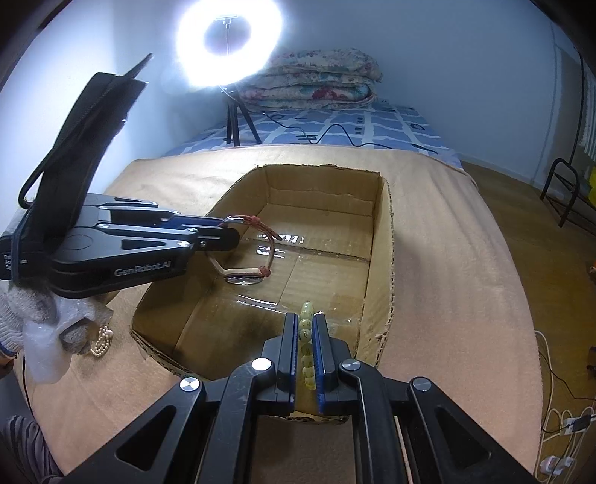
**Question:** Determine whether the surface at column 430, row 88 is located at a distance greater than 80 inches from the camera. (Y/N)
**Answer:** N

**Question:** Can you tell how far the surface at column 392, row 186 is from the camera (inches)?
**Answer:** The depth is 14.2 inches.

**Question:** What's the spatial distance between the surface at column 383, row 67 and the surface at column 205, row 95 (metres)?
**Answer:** approx 1.047 metres

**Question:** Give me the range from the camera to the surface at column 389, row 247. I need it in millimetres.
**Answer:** Maybe 173 millimetres.

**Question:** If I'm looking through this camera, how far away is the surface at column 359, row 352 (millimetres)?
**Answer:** The depth is 156 millimetres.

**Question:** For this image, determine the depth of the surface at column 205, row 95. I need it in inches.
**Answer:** It's about 35.0 inches away.

